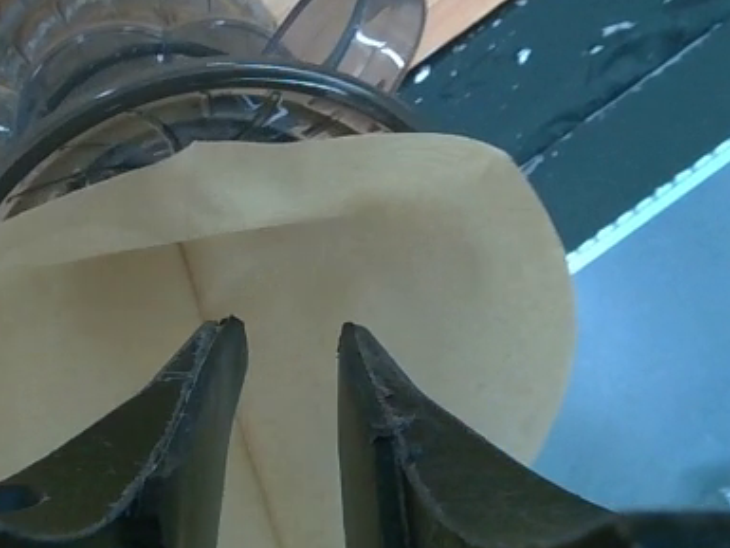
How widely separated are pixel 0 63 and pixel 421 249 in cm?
15.2

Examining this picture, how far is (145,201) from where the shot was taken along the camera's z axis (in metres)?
0.120

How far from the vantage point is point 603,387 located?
439 millimetres

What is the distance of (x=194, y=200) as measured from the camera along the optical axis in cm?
12.1

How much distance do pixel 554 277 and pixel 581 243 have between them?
0.254m

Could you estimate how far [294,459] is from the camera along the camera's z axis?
6.50 inches

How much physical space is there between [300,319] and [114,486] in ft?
0.305

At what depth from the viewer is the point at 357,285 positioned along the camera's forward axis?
0.522 feet

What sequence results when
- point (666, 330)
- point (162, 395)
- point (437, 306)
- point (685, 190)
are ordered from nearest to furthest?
point (162, 395)
point (437, 306)
point (685, 190)
point (666, 330)

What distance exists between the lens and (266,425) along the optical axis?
0.167 metres

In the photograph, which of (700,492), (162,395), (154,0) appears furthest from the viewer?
(700,492)

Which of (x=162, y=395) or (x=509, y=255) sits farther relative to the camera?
(x=509, y=255)

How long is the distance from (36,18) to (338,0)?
12.5cm

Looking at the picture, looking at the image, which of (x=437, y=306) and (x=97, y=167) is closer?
(x=97, y=167)

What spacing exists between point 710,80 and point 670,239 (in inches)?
3.09

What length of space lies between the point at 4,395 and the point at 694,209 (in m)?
0.346

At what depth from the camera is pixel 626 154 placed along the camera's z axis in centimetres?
37.2

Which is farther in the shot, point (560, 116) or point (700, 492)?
point (700, 492)

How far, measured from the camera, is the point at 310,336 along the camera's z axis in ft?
0.548

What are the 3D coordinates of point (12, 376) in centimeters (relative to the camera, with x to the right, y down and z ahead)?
(-6.3, 1.8, 14.1)

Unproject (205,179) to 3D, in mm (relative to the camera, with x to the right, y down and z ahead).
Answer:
(-24, -14, 119)

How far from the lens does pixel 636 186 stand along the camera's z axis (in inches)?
15.03

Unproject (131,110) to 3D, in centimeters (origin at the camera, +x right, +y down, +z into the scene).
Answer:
(-3.8, -2.7, 13.0)
